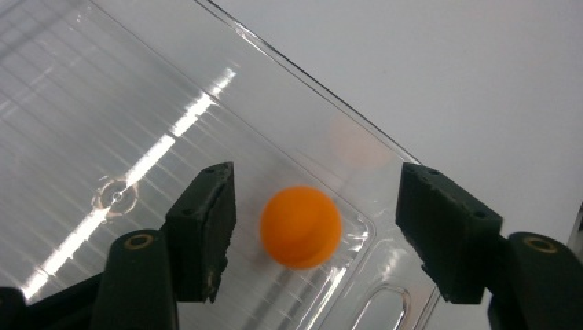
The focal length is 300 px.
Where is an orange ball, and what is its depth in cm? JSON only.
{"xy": [300, 216], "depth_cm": 16.6}
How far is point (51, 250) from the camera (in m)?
0.15
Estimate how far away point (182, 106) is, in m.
0.18
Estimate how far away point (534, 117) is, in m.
0.23
